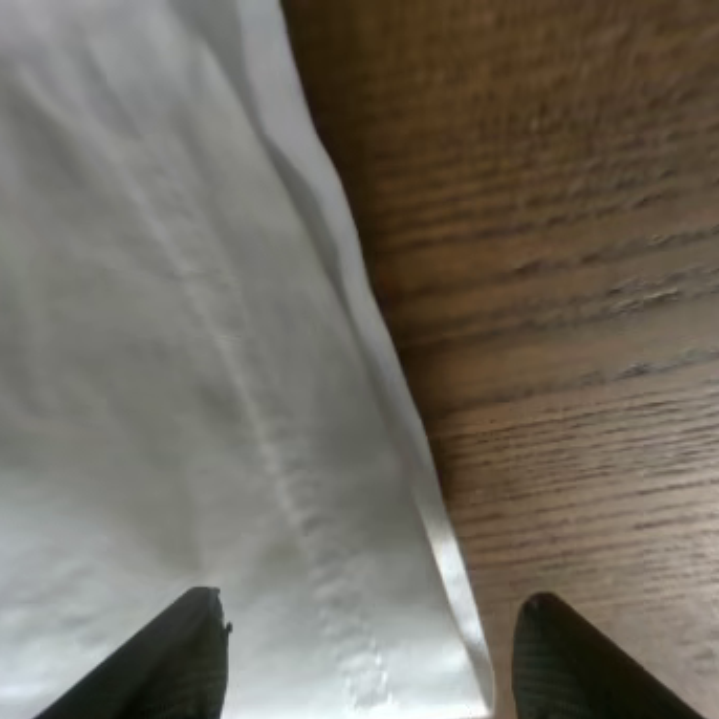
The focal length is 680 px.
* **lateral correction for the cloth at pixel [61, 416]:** left
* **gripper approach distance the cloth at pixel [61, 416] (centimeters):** 3.4
